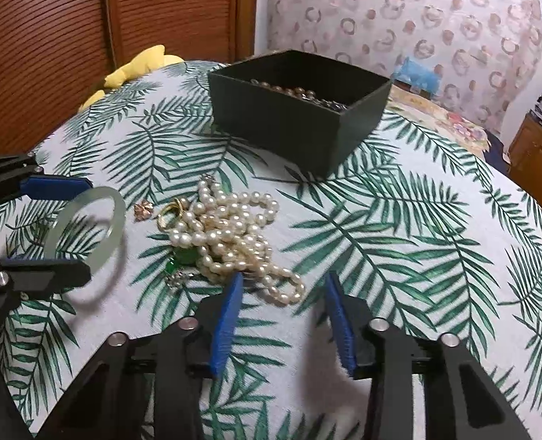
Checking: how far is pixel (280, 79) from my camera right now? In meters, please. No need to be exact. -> About 0.26 m from the camera.
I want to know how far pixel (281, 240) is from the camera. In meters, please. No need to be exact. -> Close to 0.15 m.
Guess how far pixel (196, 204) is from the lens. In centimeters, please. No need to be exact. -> 15 cm.
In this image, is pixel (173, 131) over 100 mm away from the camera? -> yep
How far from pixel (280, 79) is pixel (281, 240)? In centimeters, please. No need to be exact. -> I'd say 21 cm.
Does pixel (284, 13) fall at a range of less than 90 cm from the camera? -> nope
